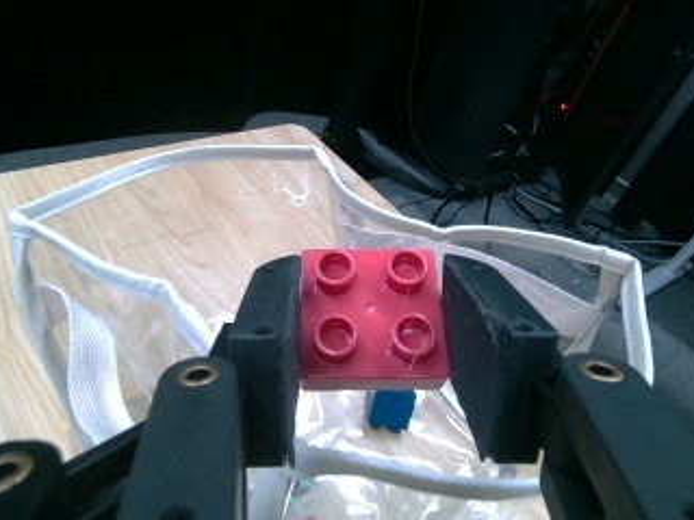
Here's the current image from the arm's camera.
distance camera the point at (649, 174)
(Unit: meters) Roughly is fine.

1.78 meters

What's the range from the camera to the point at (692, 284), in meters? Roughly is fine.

1.71 meters

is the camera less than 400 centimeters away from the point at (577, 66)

yes

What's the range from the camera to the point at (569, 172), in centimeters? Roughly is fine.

185 centimeters

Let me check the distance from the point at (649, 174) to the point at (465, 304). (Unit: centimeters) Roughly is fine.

205 centimeters

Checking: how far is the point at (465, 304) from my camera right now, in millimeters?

90 millimeters

